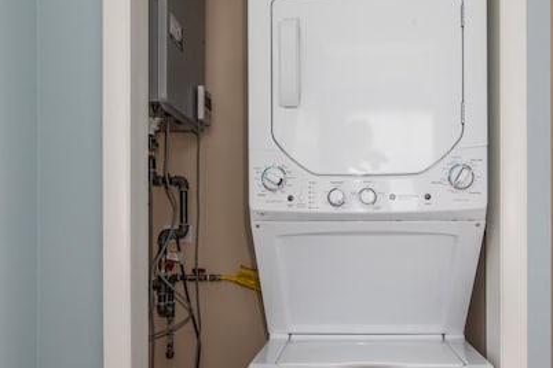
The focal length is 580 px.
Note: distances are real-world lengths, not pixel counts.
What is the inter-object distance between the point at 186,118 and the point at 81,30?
2.05ft

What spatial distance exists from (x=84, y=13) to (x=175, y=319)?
1.20m

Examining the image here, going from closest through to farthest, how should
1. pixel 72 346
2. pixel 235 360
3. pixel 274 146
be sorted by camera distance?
pixel 72 346
pixel 274 146
pixel 235 360

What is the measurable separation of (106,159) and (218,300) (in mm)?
1005

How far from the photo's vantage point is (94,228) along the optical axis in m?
1.33

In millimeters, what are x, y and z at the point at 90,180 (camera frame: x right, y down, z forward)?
(-415, -6, 1345)

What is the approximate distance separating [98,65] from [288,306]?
84cm

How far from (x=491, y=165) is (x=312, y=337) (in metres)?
0.73

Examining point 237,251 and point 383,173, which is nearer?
point 383,173

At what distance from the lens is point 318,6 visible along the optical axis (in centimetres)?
159

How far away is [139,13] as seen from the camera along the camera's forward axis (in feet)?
4.61

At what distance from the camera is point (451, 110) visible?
1506 mm

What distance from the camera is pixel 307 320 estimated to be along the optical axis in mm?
1720

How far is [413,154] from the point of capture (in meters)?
1.51

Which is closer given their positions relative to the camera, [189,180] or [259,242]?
[259,242]

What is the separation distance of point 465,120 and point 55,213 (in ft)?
3.37

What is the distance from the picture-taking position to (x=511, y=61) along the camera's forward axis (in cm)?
135

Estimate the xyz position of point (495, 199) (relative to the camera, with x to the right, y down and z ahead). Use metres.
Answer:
(0.57, 0.04, 1.46)

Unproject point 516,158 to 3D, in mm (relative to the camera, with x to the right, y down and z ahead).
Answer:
(566, -61, 1324)

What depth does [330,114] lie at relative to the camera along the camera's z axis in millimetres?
1558

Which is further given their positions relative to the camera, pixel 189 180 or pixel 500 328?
pixel 189 180

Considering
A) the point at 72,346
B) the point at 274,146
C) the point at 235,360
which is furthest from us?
the point at 235,360

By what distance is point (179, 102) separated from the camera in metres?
1.86
